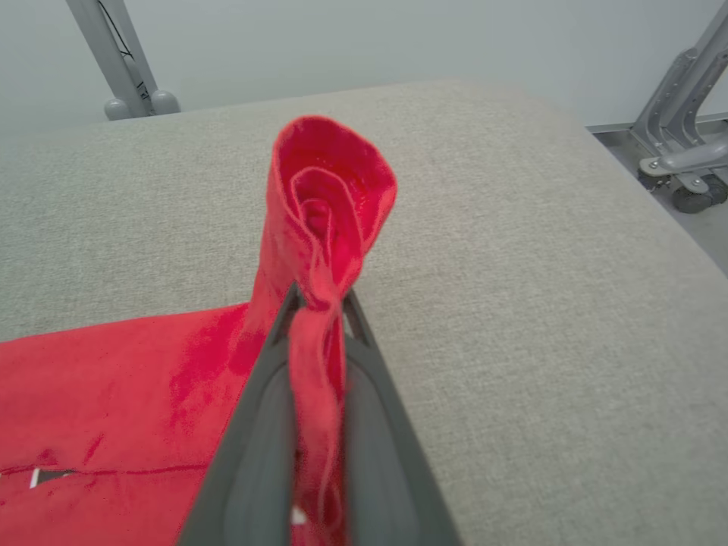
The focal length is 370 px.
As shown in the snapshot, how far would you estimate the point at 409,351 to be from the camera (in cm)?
19.1

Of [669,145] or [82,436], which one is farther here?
[669,145]

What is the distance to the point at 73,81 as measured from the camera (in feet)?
1.655

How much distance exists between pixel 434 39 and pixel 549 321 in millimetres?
558

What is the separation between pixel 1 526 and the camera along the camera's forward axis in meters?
0.125

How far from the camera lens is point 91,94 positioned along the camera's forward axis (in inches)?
20.74

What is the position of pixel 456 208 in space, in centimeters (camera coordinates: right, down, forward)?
(6.1, -4.3, 25.2)

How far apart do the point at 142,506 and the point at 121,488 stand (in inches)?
0.47

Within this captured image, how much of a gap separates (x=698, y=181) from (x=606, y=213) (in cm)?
70.1

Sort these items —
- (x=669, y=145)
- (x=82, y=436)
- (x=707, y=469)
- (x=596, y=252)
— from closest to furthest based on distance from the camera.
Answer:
1. (x=82, y=436)
2. (x=707, y=469)
3. (x=596, y=252)
4. (x=669, y=145)

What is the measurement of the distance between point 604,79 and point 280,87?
1.995 feet

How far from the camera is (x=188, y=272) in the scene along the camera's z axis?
0.207 metres

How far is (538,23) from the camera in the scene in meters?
0.613

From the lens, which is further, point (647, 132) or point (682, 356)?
point (647, 132)

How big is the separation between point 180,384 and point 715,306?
298 millimetres

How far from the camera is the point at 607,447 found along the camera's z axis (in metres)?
0.173

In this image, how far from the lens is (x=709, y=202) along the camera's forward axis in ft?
2.458

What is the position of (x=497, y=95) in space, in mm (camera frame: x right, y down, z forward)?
(124, -168, 357)

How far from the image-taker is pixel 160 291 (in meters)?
0.199

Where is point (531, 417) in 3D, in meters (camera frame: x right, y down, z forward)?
(0.077, 0.066, 0.178)

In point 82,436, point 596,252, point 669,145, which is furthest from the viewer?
point 669,145

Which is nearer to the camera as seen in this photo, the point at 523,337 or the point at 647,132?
the point at 523,337

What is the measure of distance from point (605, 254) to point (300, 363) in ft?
0.775
